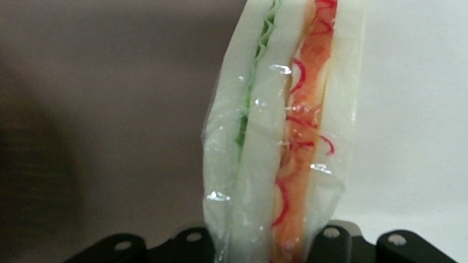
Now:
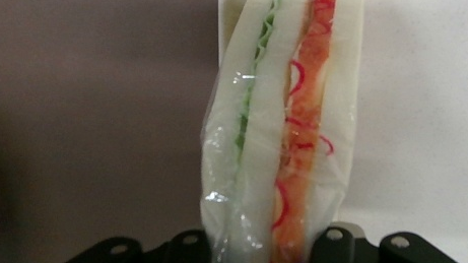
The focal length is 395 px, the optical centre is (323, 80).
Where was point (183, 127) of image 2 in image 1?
hidden
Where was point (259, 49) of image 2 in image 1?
moved
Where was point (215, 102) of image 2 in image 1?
moved
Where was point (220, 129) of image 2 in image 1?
moved
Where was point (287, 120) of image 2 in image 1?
moved
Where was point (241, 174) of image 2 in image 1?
moved
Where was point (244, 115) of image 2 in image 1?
moved
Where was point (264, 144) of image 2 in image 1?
moved
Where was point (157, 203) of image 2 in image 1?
hidden
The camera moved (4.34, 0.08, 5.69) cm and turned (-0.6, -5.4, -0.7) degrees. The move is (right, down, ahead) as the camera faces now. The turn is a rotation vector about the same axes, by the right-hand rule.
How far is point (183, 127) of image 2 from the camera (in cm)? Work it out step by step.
Match in image 1: hidden, so can't triangulate
Depth ≈ 21.7 cm
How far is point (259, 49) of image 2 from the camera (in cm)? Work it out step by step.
Match in image 1: it moved, so can't triangulate
Depth ≈ 15.8 cm
